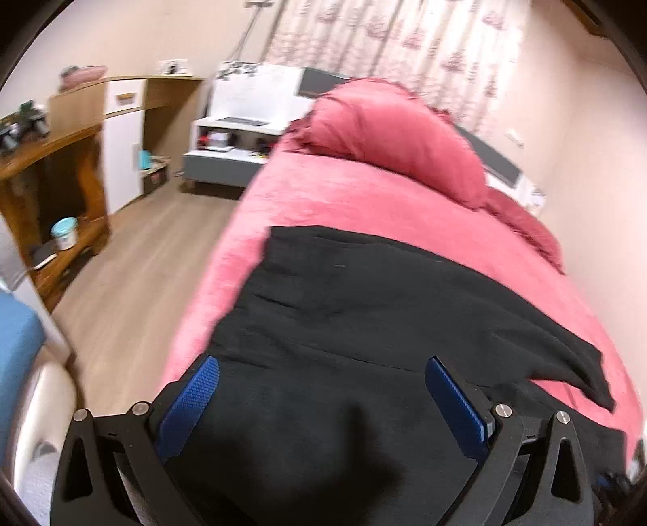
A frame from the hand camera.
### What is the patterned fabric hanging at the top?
It is a light-coloured curtain.

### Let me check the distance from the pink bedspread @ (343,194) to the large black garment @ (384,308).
32.6 centimeters

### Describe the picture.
A gripper reaches toward a black garment spread on a pink bed in a bedroom with a nightstand, a desk and a curtained window.

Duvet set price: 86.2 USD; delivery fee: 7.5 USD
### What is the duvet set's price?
The duvet set costs 86.2 USD.

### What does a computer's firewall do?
It monitors network traffic and blocks connections that its rules don't allow.

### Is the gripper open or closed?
The gripper is open.

